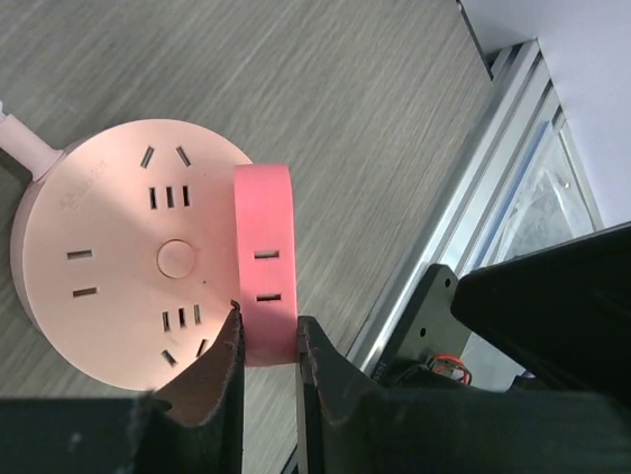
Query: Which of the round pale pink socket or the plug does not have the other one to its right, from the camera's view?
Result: the plug
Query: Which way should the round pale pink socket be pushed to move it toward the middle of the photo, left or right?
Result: right
